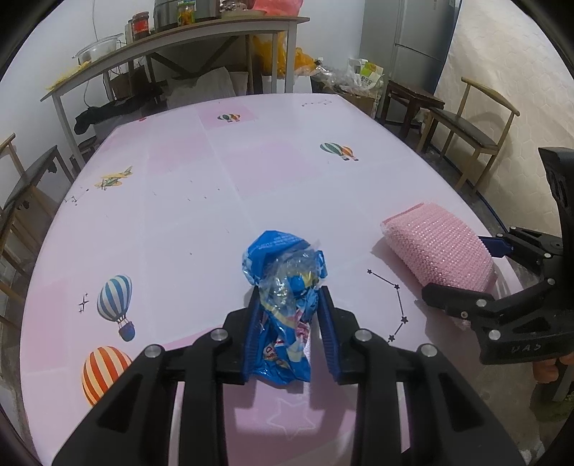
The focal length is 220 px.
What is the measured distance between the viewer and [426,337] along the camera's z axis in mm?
130

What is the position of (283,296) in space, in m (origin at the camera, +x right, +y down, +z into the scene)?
(-0.002, 0.025, 0.098)

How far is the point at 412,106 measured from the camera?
39.42 inches

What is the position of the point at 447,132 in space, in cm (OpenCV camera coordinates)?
(120.1, -81.8, 117.9)

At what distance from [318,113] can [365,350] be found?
419 mm

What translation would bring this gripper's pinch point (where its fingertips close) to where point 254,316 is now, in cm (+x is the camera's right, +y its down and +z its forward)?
(-1.3, -0.4, -4.3)

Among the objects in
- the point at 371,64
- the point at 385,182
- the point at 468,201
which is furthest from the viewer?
the point at 371,64

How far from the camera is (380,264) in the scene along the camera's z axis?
0.169 m

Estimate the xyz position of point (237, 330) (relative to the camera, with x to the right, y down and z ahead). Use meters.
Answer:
(-0.019, 0.034, 0.080)

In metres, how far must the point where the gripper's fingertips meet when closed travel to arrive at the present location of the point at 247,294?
0.034

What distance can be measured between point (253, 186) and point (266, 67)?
5.393 ft

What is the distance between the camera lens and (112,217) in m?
0.196

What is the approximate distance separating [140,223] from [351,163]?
0.833 feet

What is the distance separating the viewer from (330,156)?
0.876ft

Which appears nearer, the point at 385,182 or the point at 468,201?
the point at 385,182

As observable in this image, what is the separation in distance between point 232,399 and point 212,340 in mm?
70

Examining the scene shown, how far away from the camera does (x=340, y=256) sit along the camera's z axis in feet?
0.567

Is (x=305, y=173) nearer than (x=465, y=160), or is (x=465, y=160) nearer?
(x=305, y=173)

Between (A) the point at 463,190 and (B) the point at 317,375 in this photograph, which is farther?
(A) the point at 463,190

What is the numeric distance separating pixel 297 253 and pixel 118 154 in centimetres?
39.6

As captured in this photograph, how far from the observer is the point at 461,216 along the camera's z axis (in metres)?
0.214

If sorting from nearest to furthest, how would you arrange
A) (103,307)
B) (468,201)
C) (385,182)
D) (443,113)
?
(103,307)
(385,182)
(443,113)
(468,201)

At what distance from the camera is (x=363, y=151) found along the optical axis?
28.5 cm

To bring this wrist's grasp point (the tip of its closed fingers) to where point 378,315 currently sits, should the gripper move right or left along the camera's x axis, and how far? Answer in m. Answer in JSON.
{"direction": "right", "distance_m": 0.066}

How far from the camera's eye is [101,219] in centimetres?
19.4

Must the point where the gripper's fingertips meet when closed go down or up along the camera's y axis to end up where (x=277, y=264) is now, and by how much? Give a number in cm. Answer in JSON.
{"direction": "up", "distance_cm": 2.4}
